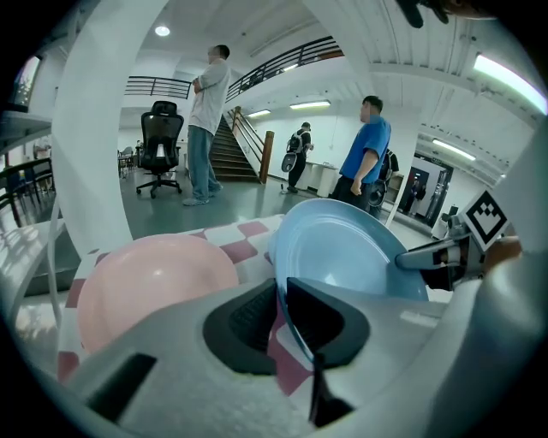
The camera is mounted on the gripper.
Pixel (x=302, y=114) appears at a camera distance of 326.8 cm.
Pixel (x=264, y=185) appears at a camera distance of 299.2 cm.
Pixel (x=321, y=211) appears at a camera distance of 16.5 cm.
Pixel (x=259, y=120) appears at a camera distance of 445.5 cm.
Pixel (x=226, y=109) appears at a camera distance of 417.6 cm.
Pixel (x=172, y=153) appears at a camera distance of 128.0 cm.
